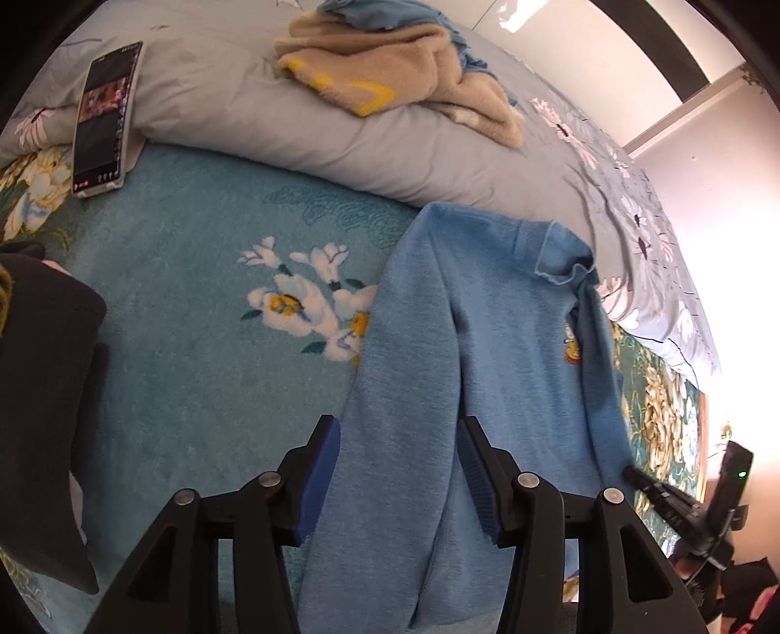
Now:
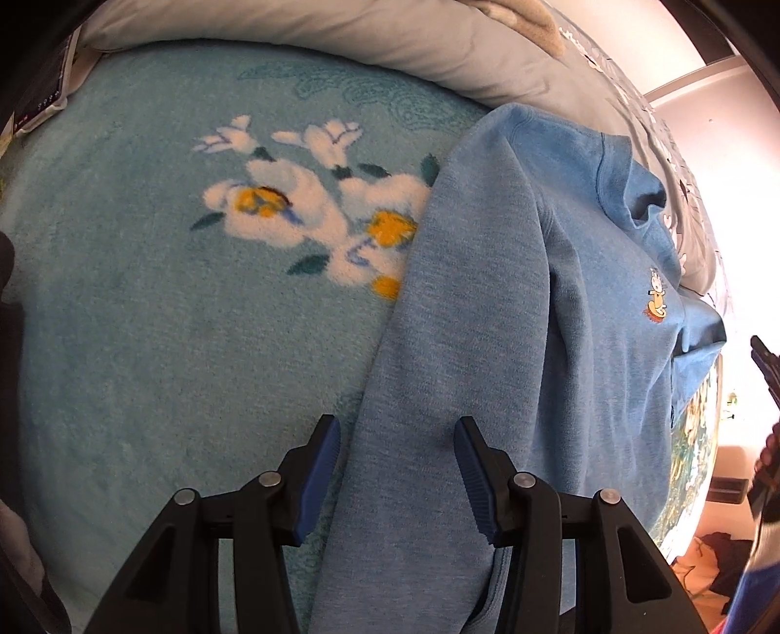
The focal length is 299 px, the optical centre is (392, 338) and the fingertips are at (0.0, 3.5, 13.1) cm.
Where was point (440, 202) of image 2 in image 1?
[382, 303]
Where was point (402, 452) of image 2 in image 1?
[363, 463]
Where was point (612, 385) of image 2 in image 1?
[534, 425]
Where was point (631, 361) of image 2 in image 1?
[556, 404]
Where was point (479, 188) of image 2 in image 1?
[410, 286]
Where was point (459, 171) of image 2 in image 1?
[395, 275]
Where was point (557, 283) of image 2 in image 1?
[462, 353]
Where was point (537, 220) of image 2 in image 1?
[448, 311]
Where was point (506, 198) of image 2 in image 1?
[427, 297]
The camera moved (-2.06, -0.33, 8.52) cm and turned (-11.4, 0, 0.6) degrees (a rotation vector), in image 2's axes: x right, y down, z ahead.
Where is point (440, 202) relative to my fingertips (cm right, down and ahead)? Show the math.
Match in image 1: (382, 303)
Lens distortion: too large to triangulate
Depth by eye ≈ 13.7 cm
Right of the camera ≈ 2.4 cm
Down from the camera ≈ -6.8 cm
Offset = (right, down, depth) − fingertips = (2.4, -6.8, 13.7) − (0.0, 3.5, 13.1) = (2.4, -10.3, 0.6) cm
Is that point where the fingertips would close? no
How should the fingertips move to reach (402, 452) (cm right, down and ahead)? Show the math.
Match in image 1: (363, 463)
Lens distortion: too large to triangulate
Depth by eye ≈ 11.6 cm
Right of the camera ≈ 0.4 cm
Down from the camera ≈ 4.6 cm
Offset = (right, down, depth) − fingertips = (0.4, 4.6, 11.6) − (0.0, 3.5, 13.1) = (0.4, 1.1, -1.5) cm
Is that point where the fingertips would close? yes
